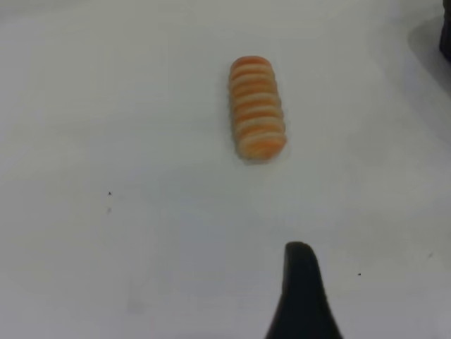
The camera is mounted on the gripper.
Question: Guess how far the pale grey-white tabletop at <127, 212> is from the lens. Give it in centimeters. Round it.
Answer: It's 50 centimeters away.

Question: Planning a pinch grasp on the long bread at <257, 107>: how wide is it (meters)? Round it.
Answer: About 0.07 meters, judging by the image.

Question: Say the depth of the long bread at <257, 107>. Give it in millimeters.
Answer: Somewhere near 523 millimeters.

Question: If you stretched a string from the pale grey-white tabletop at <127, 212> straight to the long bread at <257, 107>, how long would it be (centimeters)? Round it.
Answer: Approximately 20 centimeters.

